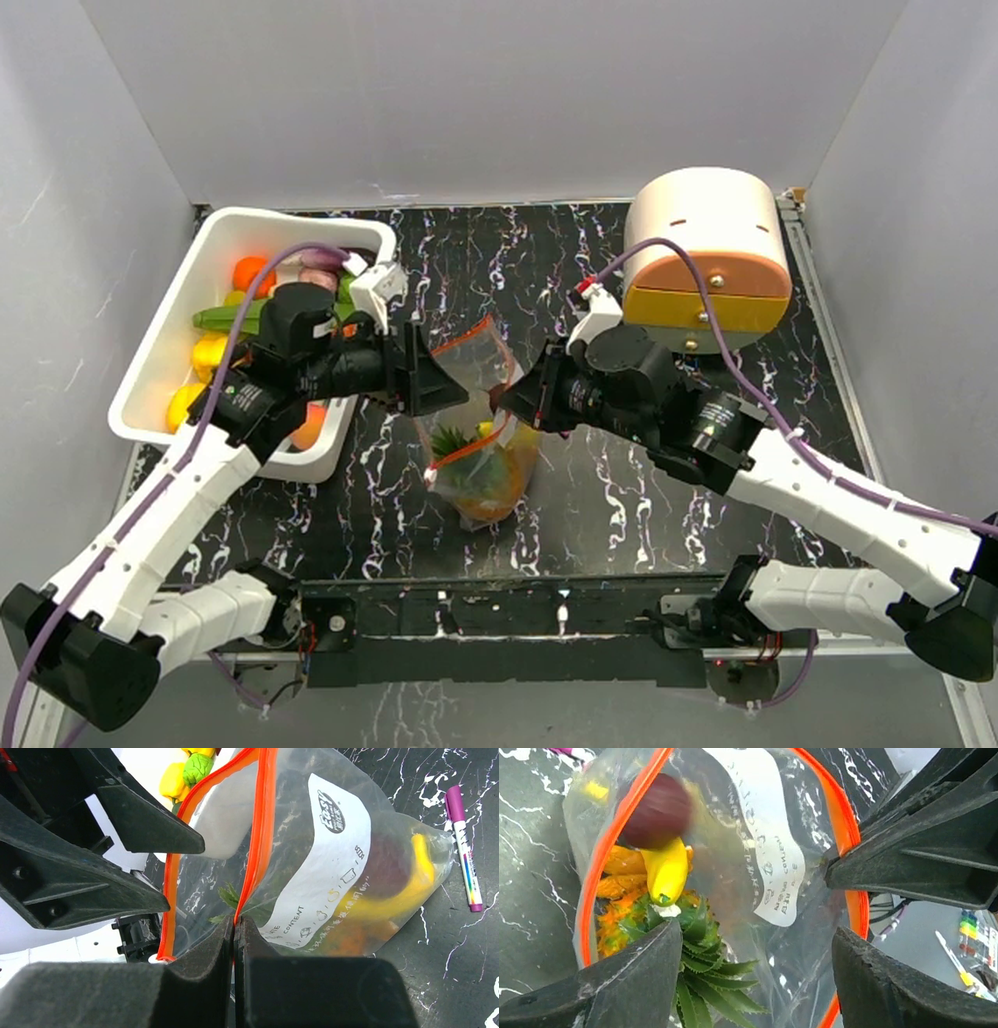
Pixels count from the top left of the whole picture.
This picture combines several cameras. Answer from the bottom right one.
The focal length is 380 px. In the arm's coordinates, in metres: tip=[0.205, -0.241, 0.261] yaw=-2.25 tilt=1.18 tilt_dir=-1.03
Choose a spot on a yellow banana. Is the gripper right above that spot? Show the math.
Yellow banana: at (668, 870)
Spot straight below the gripper: (579, 940)
Gap right in the picture ~ 0.018 m
Gap up in the picture ~ 0.045 m
Picture right, in the arm's axes = (cos(yaw), sin(yaw)) = (cos(-2.25), sin(-2.25)) = (-0.628, -0.778)
Picture up, in the arm's axes = (-sin(yaw), cos(yaw)) = (0.778, -0.628)
Move = gap right * picture right + gap up * picture up = 0.018 * (-0.628, -0.778) + 0.045 * (0.778, -0.628) = (0.024, -0.042) m
Goal = tip + move = (0.205, -0.241) + (0.024, -0.042) = (0.229, -0.283) m
Length of the move = sqrt(0.024**2 + (-0.042)**2) = 0.048 m
Lined up (within 0.02 m)? 0.048 >= 0.02, so no
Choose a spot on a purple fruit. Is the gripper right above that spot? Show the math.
Purple fruit: at (657, 808)
Spot straight below the gripper: (579, 940)
Gap right in the picture ~ 0.001 m
Gap up in the picture ~ 0.079 m
Picture right, in the arm's axes = (cos(yaw), sin(yaw)) = (cos(-2.25), sin(-2.25)) = (-0.628, -0.778)
Picture up, in the arm's axes = (-sin(yaw), cos(yaw)) = (0.778, -0.628)
Move = gap right * picture right + gap up * picture up = 0.001 * (-0.628, -0.778) + 0.079 * (0.778, -0.628) = (0.061, -0.050) m
Goal = tip + move = (0.205, -0.241) + (0.061, -0.050) = (0.266, -0.291) m
Length of the move = sqrt(0.061**2 + (-0.050)**2) = 0.079 m
Lined up (within 0.02 m)? 0.079 >= 0.02, so no
